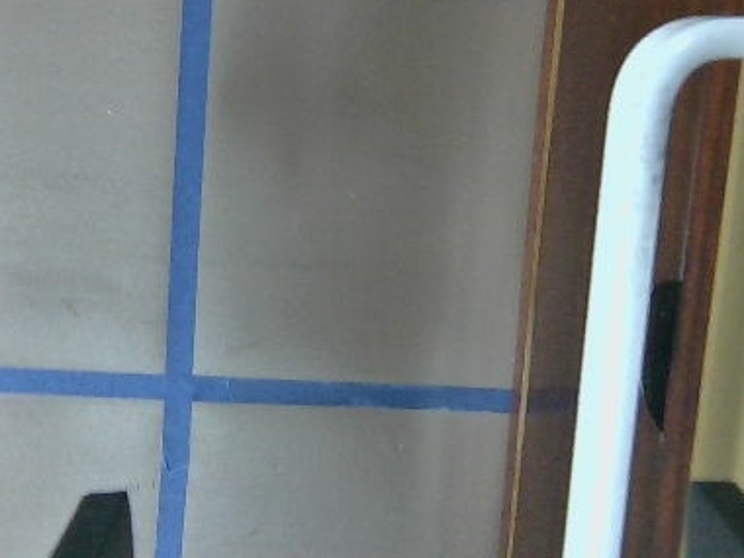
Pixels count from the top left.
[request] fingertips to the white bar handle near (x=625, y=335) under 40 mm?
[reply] No
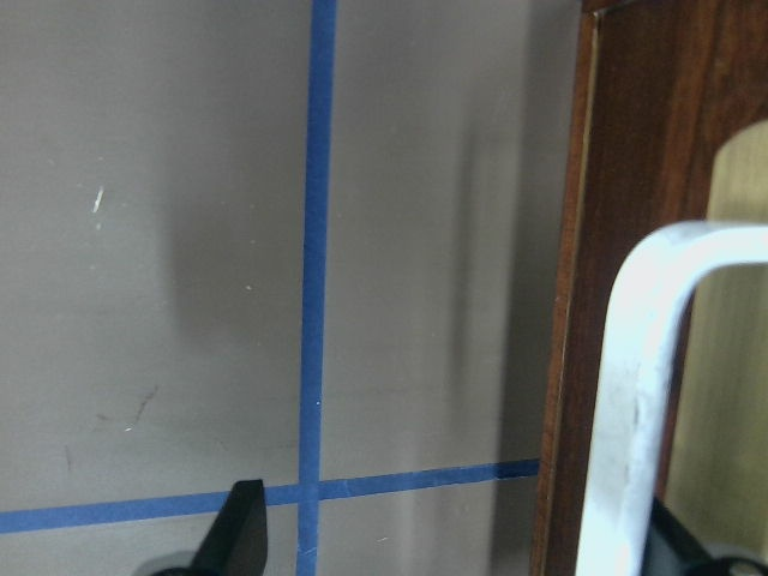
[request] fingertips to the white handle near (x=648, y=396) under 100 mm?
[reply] Yes
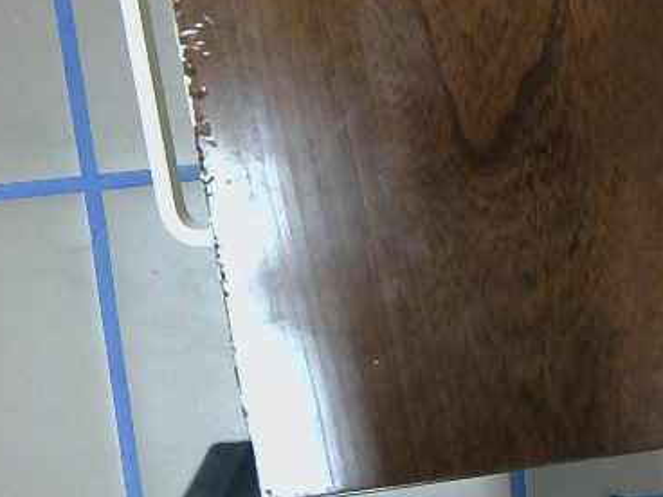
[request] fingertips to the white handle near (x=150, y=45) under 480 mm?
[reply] Yes
